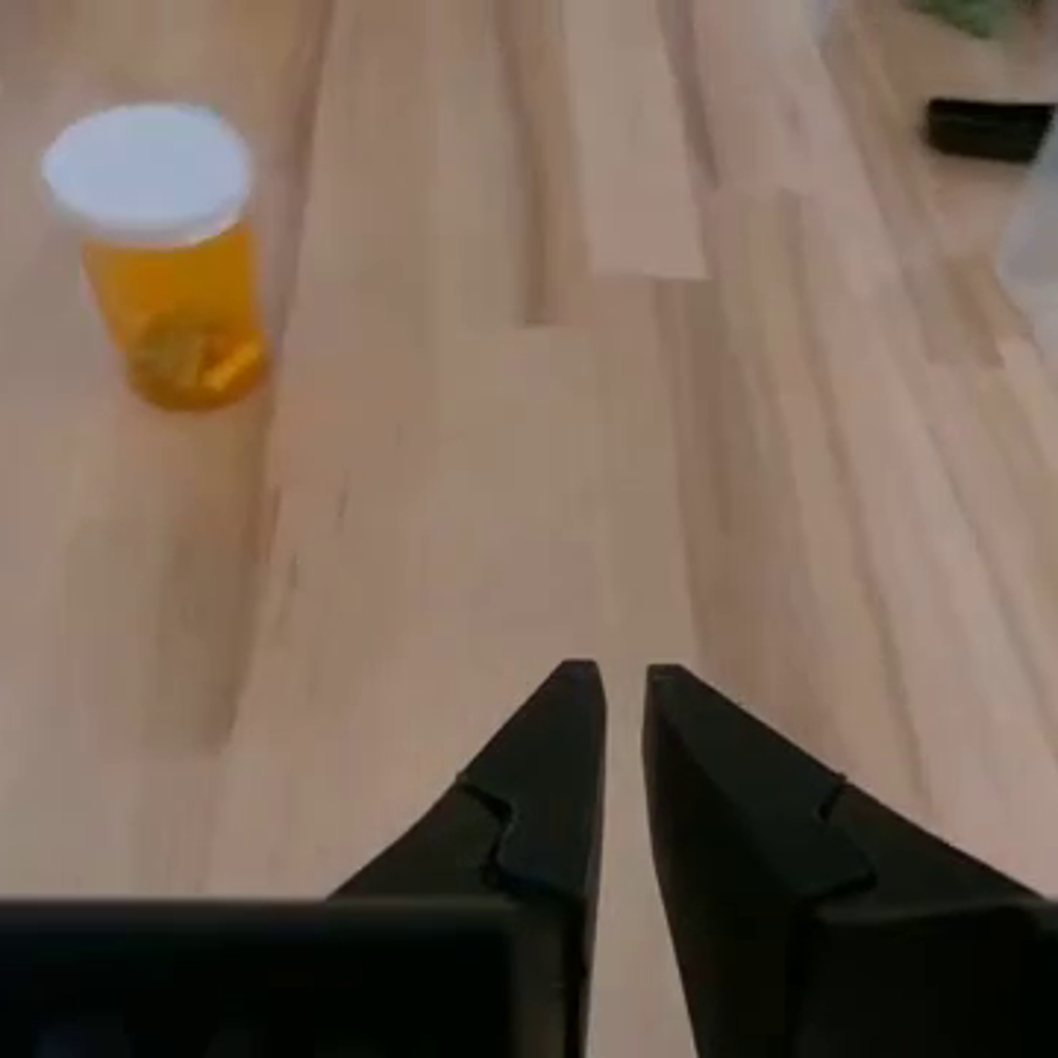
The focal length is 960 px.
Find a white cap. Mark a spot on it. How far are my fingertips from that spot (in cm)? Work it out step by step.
Where the fingertips would meet: at (638, 698), depth ≈ 10.9 cm
White cap: at (148, 174), depth ≈ 21.5 cm
Ahead = object depth - fingertip depth = 21.5 - 10.9 = 10.6 cm
Right of the fingertips ≈ -10.1 cm
Down from the fingertips ≈ -10.0 cm
Straight-line distance = √(ahead² + right² + down²) = √(10.6² + (-10.1)² + (-10.0)²) = 17.7 cm
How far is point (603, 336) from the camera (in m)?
0.297
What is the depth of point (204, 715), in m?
0.215
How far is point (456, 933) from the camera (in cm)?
3.4
